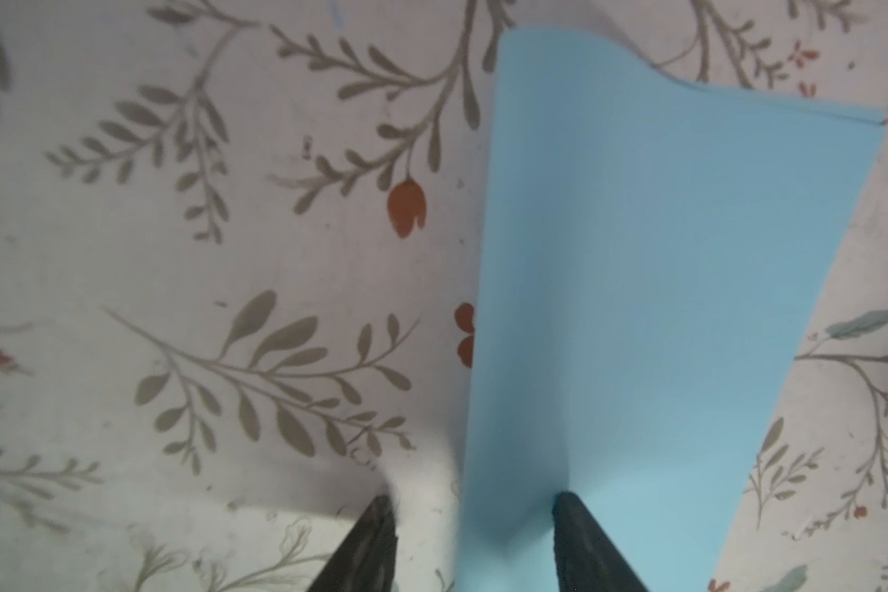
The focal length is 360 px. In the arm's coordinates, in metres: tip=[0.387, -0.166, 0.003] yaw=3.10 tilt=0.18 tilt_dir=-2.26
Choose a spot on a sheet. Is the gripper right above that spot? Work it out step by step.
Sheet: at (660, 298)
Where the gripper would land: (473, 503)
Offset right in the image: about 0.045 m
Offset up in the image: about 0.054 m
Image right, in the arm's axes = (cos(yaw), sin(yaw)) = (cos(3.10), sin(3.10)) = (-0.999, 0.042)
Image up, in the arm's axes = (-sin(yaw), cos(yaw)) = (-0.042, -0.999)
Move = offset right * image right + offset up * image up = 0.045 * (-0.999, 0.042) + 0.054 * (-0.042, -0.999) = (-0.047, -0.052) m
Target = tip + move = (0.387, -0.166) + (-0.047, -0.052) = (0.340, -0.218) m
Distance to move = sqrt((-0.047)^2 + (-0.052)^2) = 0.070 m
Lined up (within 0.02 m)? 0.070 >= 0.02, so no
